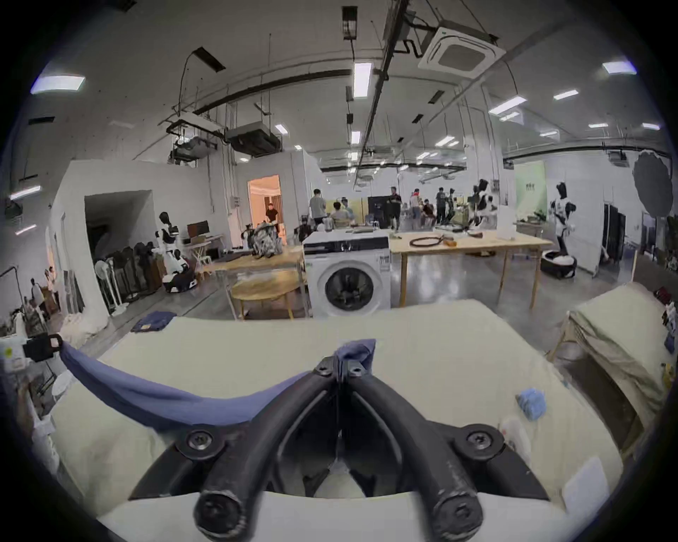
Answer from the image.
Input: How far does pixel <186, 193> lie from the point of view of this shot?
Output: Estimated at 430.2 cm.
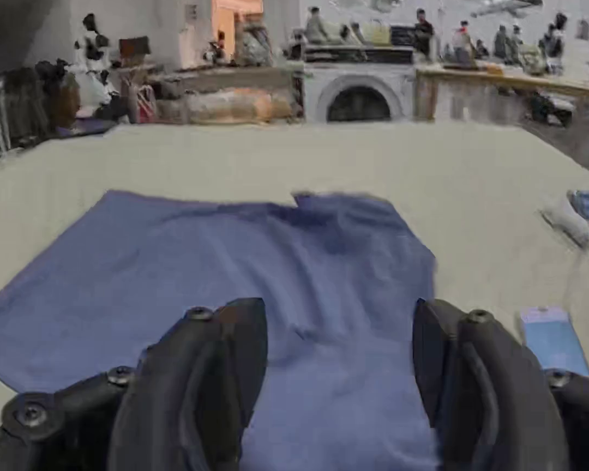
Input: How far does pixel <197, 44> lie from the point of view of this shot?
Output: Estimated at 565.5 cm.
